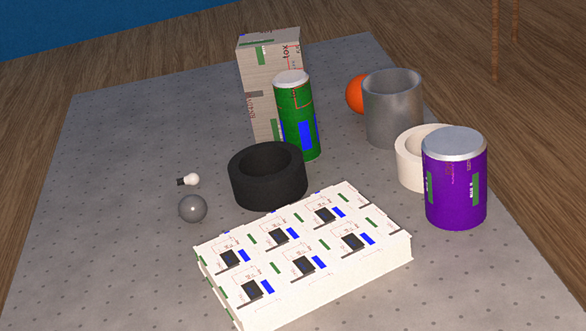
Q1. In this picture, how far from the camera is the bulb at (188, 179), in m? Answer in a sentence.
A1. From the viewpoint of this photo, the bulb at (188, 179) is 0.938 metres away.

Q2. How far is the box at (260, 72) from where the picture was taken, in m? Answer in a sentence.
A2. Looking through the camera, the box at (260, 72) is about 0.951 metres away.

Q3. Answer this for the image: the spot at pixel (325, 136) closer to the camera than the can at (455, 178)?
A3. Nope

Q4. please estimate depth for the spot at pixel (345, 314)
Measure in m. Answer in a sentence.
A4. The distance between the lens and the spot at pixel (345, 314) is 0.684 metres.

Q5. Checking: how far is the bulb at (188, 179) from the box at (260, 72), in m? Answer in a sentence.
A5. As the crow flies, the bulb at (188, 179) to the box at (260, 72) is 0.191 metres.

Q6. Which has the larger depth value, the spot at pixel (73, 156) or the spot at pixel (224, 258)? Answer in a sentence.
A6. Out of the spot at pixel (73, 156) and the spot at pixel (224, 258), the one further from the camera is the spot at pixel (73, 156).

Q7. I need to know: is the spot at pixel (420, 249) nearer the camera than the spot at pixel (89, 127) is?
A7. Yep

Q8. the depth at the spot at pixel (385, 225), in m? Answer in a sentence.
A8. The spot at pixel (385, 225) sits 0.744 metres from the camera.

